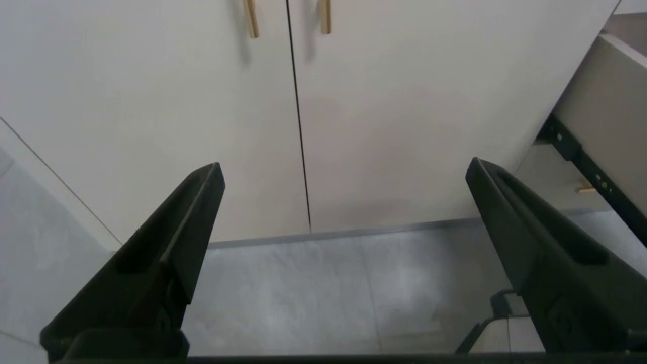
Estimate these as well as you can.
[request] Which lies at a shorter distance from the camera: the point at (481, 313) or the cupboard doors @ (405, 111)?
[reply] Of the cupboard doors @ (405, 111) and the point at (481, 313), the one nearer the lens is the cupboard doors @ (405, 111).
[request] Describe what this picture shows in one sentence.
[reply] A wrist or gripper camera looks past two dark gripper fingers at pale cupboard doors above a grey tiled floor, with an open drawer at the right.
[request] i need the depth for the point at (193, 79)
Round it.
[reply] The estimated depth of the point at (193, 79) from the camera is 39 centimeters.
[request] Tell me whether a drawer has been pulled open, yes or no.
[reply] Yes, a drawer is pulled open on the right.
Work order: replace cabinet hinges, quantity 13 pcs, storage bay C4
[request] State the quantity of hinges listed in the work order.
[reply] The work order lists 13 pcs of cabinet hinges.
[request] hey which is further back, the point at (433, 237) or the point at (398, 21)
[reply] Of the point at (433, 237) and the point at (398, 21), the one sitting further away is the point at (433, 237).
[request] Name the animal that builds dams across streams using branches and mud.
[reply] The beaver builds dams across streams using branches and mud.
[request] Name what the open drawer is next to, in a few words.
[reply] The pale cupboard doors
